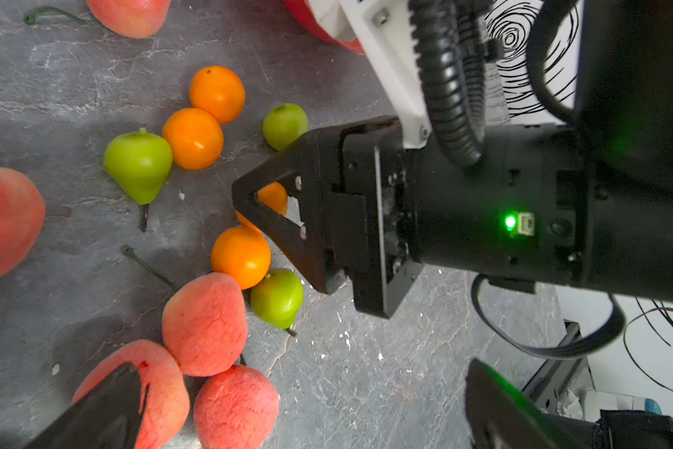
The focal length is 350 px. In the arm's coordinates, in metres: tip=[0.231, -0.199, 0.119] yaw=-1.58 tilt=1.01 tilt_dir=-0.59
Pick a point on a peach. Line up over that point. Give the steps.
Peach: at (160, 393)
Where the gripper would land: (181, 352)
Error right in the image ~ -0.008 m
Error up in the image ~ -0.014 m
Image right, in the arm's axes = (cos(yaw), sin(yaw)) = (cos(-1.58), sin(-1.58)) = (-0.009, -1.000)
Image up, in the arm's axes = (-sin(yaw), cos(yaw)) = (1.000, -0.009)
Move = error right * image right + error up * image up = -0.008 * (-0.009, -1.000) + (-0.014) * (1.000, -0.009) = (-0.014, 0.008) m
Goal = tip + move = (0.231, -0.199) + (-0.014, 0.008) = (0.217, -0.191) m
Length of the move = sqrt((-0.014)**2 + 0.008**2) = 0.016 m
Lined up to begin with (within 0.02 m)? 0.016 < 0.02, so yes
